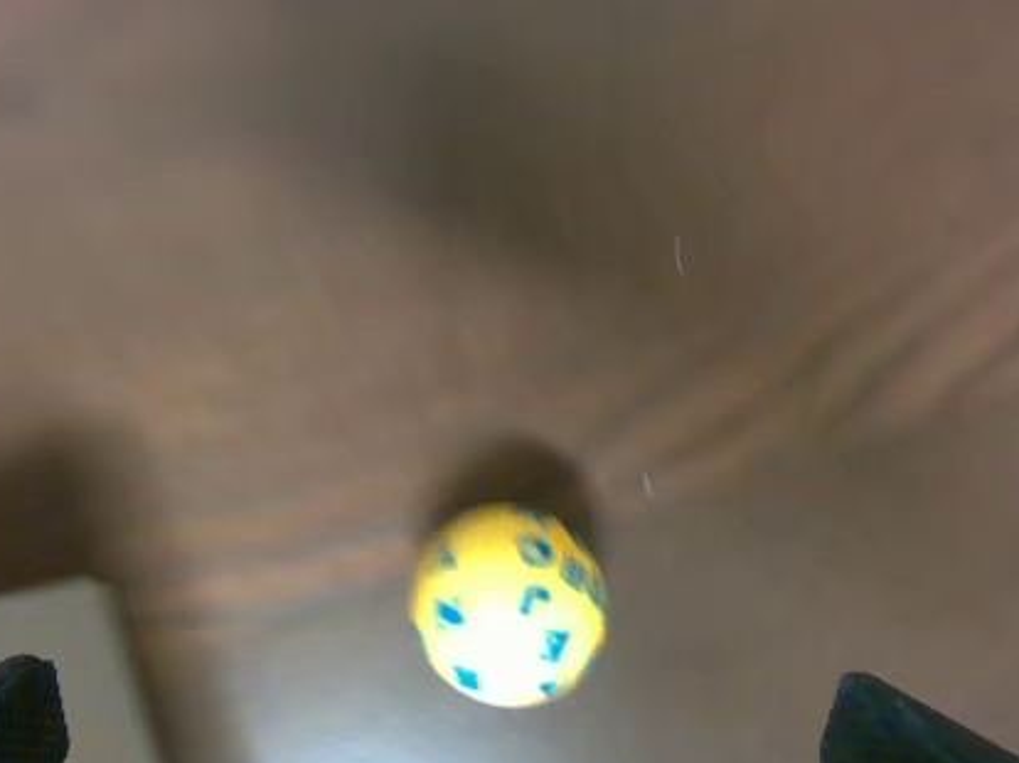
The yellow ball measures 63 mm across.
